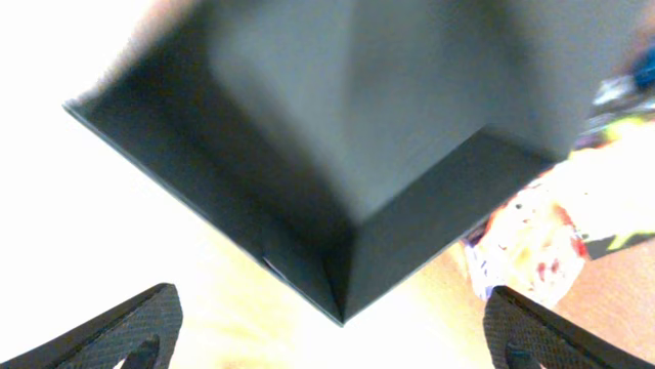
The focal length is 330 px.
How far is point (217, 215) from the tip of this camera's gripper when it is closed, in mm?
98

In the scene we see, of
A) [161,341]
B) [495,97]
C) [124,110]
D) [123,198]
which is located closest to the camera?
[161,341]

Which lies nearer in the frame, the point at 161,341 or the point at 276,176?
the point at 161,341

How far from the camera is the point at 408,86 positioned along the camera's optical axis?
0.243m

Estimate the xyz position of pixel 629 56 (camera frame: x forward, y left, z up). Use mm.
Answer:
(277, -252, 108)

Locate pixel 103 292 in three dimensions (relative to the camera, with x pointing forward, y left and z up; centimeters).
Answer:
(25.6, 17.6, -8.3)

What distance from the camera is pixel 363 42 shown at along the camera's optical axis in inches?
8.73

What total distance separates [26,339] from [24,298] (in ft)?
0.138

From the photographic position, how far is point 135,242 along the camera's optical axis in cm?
24.4

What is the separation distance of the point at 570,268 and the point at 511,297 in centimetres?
28.3

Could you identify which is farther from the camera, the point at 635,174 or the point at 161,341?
the point at 635,174

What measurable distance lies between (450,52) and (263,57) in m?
0.133

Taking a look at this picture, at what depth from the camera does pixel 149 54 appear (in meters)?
0.196

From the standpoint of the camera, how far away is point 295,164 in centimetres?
24.8

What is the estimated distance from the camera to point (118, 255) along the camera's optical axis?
245mm

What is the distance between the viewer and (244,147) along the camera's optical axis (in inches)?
9.17

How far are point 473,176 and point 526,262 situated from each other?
0.109 metres

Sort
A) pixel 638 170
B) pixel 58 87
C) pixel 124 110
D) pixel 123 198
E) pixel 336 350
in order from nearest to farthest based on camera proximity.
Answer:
pixel 124 110 → pixel 58 87 → pixel 123 198 → pixel 638 170 → pixel 336 350

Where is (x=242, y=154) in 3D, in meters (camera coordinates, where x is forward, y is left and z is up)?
(0.235, 0.062, 0.022)

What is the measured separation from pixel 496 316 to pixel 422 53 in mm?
195

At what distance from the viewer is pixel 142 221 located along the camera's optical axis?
0.239 metres

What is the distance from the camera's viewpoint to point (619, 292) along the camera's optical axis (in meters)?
0.432

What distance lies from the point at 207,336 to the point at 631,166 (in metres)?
0.396

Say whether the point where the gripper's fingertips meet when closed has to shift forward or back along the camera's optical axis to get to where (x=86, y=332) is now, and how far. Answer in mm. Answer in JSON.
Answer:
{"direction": "back", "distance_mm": 31}

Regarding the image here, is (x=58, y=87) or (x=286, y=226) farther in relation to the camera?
(x=286, y=226)

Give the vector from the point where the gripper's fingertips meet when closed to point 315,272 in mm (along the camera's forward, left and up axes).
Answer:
(146, 9, -29)

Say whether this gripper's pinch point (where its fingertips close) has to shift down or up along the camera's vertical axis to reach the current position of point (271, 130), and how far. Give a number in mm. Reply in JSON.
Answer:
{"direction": "up", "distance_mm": 72}
